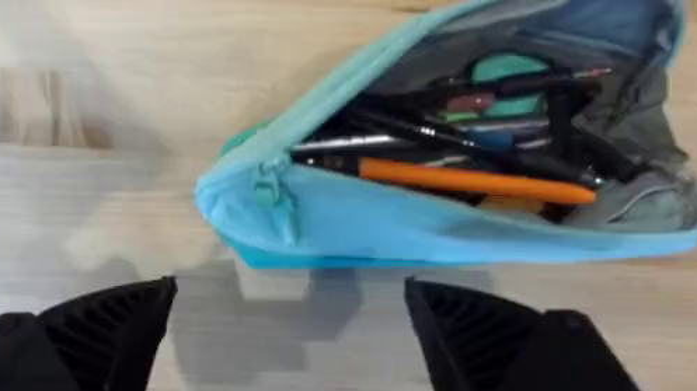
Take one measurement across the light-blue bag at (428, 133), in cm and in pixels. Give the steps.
Physical span ≈ 21.5 cm
Endpoints: (230, 140), (667, 126)
Span in pixels = √((667 - 230)² + (140 - 126)²) = 437 px
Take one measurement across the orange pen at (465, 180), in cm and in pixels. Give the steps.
Physical span ≈ 11.3 cm
Endpoints: (362, 168), (595, 197)
Span in pixels = √((595 - 362)² + (197 - 168)²) = 235 px
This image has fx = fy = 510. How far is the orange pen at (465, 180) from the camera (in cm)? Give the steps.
Depth = focal length × physical span / span in pixels = 510 × 11.3 / 235 = 24.5 cm
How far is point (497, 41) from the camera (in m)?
0.251
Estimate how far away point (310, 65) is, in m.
0.300
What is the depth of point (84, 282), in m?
0.311
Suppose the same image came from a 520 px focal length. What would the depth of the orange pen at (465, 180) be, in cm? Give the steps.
Depth = focal length × physical span / span in pixels = 520 × 11.3 / 235 = 25.0 cm
